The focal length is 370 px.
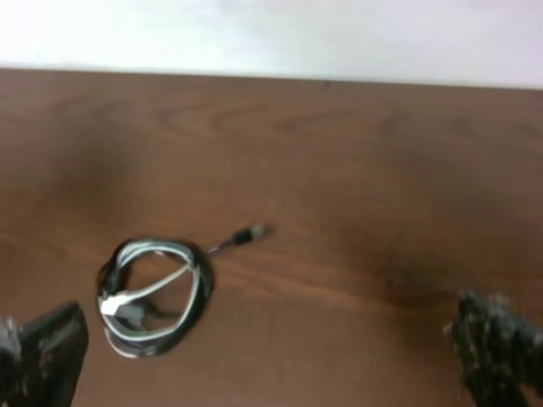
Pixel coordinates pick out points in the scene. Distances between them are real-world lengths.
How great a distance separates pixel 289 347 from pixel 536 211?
307 millimetres

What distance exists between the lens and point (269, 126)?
0.526m

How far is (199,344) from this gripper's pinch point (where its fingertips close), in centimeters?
29.9

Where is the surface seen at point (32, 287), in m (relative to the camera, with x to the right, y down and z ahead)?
(-0.281, 0.099, 0.422)

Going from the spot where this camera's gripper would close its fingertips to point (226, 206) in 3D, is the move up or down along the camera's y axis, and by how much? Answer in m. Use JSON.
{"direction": "up", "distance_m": 0.031}

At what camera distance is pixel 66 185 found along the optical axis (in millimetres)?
506

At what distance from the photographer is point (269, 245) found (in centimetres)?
41.9

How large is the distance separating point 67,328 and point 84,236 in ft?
1.362

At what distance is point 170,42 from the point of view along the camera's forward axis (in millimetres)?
573

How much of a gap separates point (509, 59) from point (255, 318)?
1.520 feet

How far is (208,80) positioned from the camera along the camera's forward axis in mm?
601

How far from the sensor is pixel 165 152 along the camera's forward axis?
0.521m

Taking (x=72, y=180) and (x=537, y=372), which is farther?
(x=72, y=180)

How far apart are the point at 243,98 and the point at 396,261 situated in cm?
33.3

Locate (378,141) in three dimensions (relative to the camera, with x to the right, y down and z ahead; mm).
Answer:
(141, -81, 487)

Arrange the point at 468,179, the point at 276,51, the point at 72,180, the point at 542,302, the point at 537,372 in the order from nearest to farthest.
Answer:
the point at 537,372 → the point at 542,302 → the point at 468,179 → the point at 72,180 → the point at 276,51

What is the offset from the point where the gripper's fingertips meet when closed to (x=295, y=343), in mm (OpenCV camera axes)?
(26, 101, 262)

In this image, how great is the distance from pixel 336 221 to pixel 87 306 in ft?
0.970

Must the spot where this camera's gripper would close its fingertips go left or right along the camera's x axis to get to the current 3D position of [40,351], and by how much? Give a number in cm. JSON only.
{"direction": "left", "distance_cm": 4.5}

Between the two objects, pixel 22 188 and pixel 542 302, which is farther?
pixel 22 188

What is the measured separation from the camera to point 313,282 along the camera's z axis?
0.389 m

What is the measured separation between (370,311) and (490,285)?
0.122 m

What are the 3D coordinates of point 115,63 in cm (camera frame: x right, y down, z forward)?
(-27.3, -24.5, 63.4)

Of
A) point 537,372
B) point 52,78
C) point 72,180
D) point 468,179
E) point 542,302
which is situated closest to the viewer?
point 537,372

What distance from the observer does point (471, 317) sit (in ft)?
0.289

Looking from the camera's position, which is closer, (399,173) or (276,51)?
(399,173)

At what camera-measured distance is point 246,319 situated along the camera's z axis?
14.75 inches
